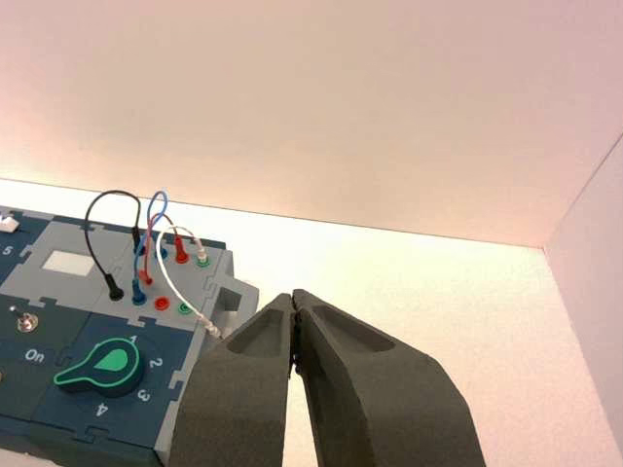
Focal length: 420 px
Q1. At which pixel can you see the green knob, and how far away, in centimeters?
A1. (x=102, y=366), 30.8 centimetres

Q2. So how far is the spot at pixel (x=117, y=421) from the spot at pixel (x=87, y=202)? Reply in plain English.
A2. Roughly 35.9 centimetres.

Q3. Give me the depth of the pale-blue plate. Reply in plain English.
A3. I can't answer that: there isn't a pale-blue plate in the photo.

